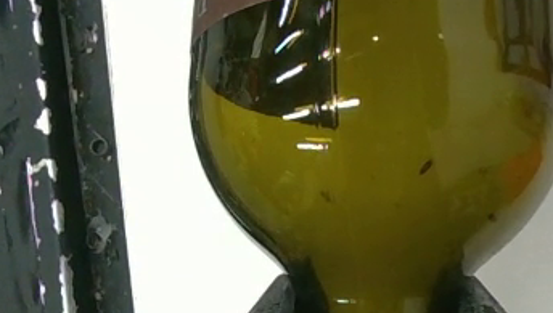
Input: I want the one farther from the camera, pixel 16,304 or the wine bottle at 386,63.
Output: Probably pixel 16,304.
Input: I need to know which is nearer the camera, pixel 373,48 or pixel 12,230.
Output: Pixel 373,48, by the look of it.
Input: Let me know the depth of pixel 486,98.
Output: Roughly 4 inches from the viewpoint.
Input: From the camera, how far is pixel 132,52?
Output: That's 10 inches.
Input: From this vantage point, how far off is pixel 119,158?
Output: Pixel 119,158 sits about 10 inches away.
